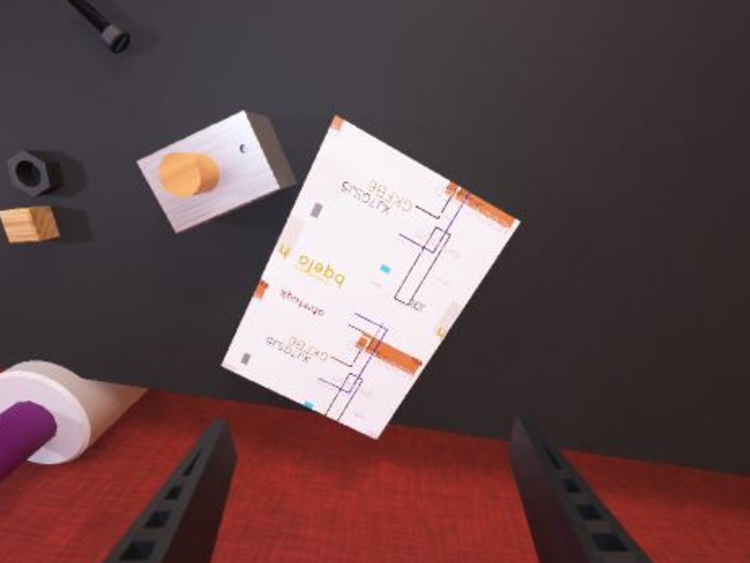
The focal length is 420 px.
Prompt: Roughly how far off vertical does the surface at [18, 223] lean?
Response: 90°.

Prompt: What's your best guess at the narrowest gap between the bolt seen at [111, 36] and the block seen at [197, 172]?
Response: 66 millimeters.

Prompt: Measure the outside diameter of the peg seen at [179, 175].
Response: 22 millimeters.

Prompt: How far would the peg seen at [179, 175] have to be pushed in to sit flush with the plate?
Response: 25 millimeters.

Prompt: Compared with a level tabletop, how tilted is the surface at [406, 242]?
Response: 0°.

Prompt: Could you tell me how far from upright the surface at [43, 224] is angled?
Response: 1°.

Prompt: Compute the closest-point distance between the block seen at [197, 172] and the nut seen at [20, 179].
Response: 81 millimeters.

